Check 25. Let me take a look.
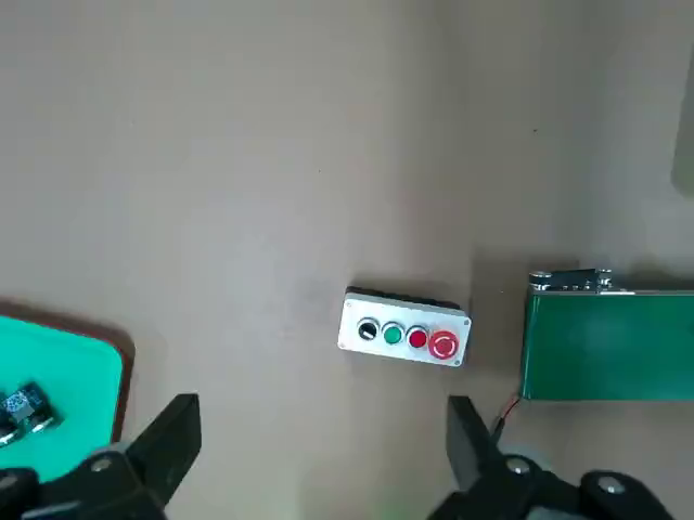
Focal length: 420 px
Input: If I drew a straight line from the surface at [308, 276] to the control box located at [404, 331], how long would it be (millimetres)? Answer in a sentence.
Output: The vector from the surface at [308, 276] to the control box located at [404, 331] has a length of 161 millimeters.
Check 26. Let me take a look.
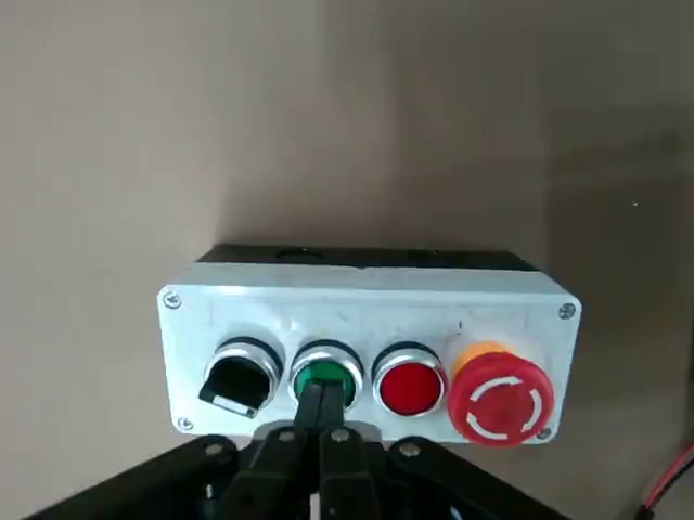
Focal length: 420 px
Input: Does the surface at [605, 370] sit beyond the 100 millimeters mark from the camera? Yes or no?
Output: Yes.
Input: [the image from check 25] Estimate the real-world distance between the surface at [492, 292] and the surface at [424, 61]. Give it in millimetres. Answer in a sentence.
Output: As the crow flies, the surface at [492, 292] to the surface at [424, 61] is 335 millimeters.
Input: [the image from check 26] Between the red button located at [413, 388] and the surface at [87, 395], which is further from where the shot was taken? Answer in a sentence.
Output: Of the surface at [87, 395] and the red button located at [413, 388], the one farther from the camera is the surface at [87, 395].
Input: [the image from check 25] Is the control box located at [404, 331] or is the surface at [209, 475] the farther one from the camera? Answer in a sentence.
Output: Comparing the surface at [209, 475] and the control box located at [404, 331], the more distant object is the surface at [209, 475].
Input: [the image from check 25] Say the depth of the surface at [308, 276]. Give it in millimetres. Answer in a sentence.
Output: Along the camera's viewing axis, the surface at [308, 276] is 614 millimeters out.
